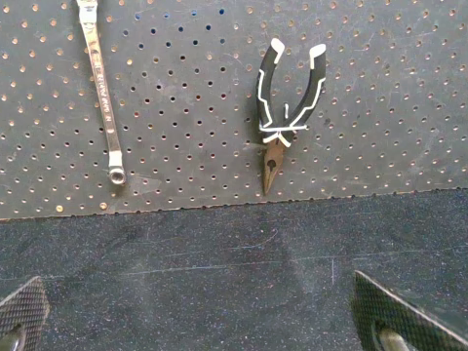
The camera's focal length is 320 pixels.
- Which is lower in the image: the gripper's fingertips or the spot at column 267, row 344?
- The spot at column 267, row 344.
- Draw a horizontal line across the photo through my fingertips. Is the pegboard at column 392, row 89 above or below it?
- Above.
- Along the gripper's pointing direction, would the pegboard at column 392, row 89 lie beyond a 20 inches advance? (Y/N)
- N.
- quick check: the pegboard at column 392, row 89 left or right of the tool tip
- Right.
